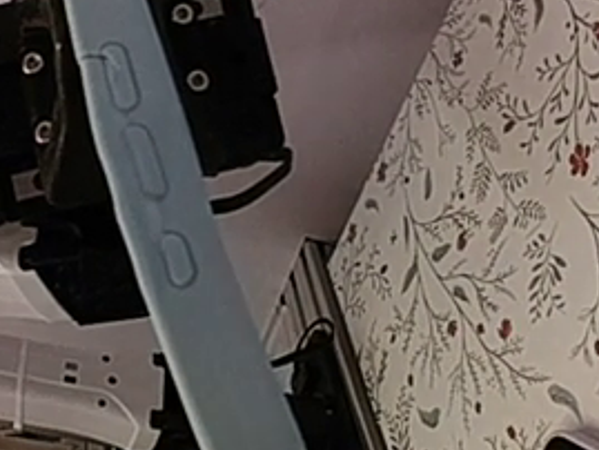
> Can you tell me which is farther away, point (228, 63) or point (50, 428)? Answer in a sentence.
Depth comparison of point (228, 63) and point (50, 428): the farther is point (50, 428).
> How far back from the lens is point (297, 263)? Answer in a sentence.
Measured from the camera, point (297, 263) is 0.76 metres away.
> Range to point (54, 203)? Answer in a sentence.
As far as I can tell, point (54, 203) is 0.22 metres from the camera.
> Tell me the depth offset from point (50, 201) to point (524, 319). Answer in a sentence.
Along the optical axis, point (524, 319) lies beyond point (50, 201) by 0.18 metres.
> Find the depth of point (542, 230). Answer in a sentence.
The scene depth at point (542, 230) is 0.40 metres.
